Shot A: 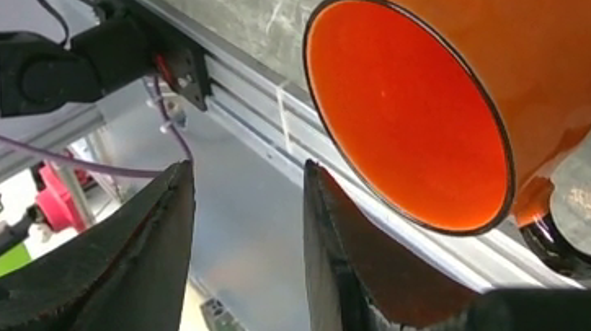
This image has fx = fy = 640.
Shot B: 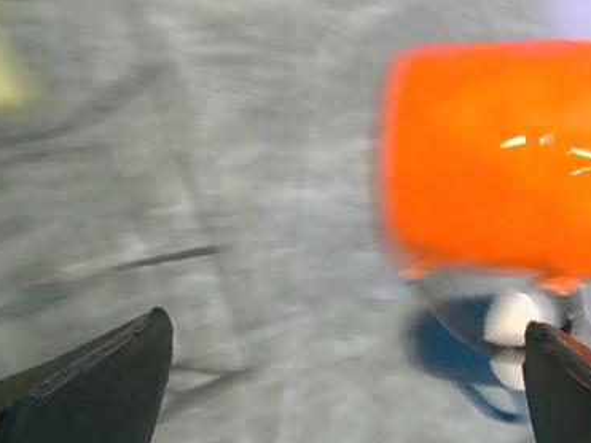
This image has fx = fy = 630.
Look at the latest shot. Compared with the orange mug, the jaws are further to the left in the image.
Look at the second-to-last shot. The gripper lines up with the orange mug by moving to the right.
